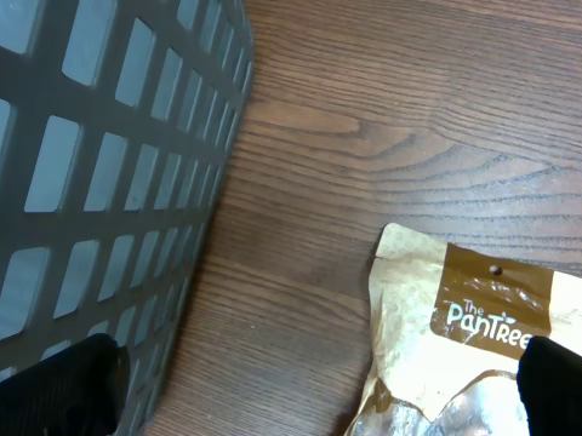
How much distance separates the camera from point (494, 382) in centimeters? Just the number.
23.3
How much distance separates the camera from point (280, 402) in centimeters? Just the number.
29.1
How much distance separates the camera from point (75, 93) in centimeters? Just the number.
11.7
